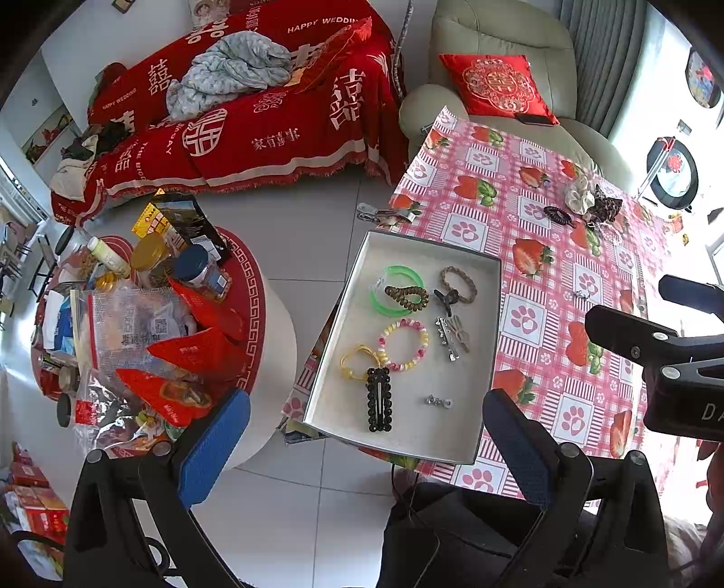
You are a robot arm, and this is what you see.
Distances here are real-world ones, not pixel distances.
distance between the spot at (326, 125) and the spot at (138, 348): 39 inches
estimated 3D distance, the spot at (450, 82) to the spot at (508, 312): 44 inches
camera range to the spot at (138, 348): 19 inches
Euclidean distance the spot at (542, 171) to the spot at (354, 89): 28 inches
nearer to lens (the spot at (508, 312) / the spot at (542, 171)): the spot at (508, 312)
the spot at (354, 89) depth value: 30 inches
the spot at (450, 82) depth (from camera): 34 inches
